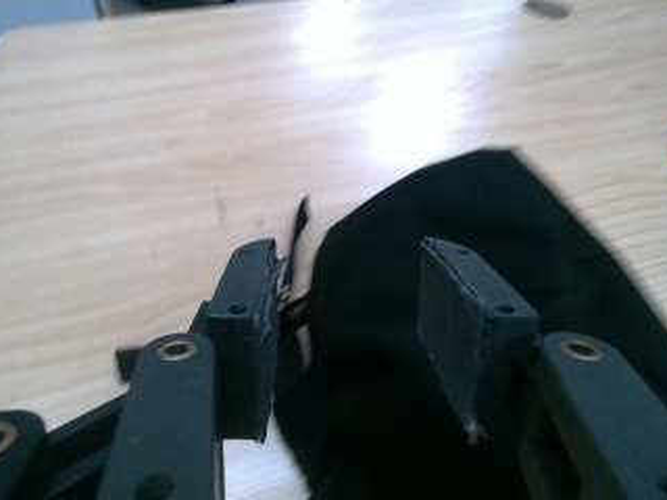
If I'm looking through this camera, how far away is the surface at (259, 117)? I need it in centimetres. Approximately 33.7 centimetres.
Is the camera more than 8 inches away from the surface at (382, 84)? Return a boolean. True
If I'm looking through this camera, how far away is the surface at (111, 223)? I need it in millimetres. It's about 260 millimetres away.
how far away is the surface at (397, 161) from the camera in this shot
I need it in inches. Close to 12.5 inches.
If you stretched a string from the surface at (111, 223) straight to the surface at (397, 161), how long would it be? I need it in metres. Straight line: 0.191 metres.
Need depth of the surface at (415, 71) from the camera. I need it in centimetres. About 39.8 centimetres from the camera.
